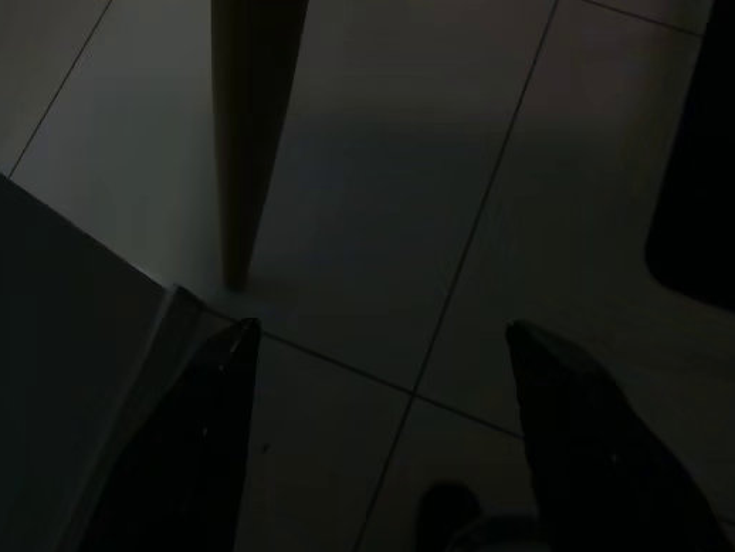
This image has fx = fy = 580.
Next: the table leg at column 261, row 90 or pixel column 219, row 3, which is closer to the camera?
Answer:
pixel column 219, row 3
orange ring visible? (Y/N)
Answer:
N
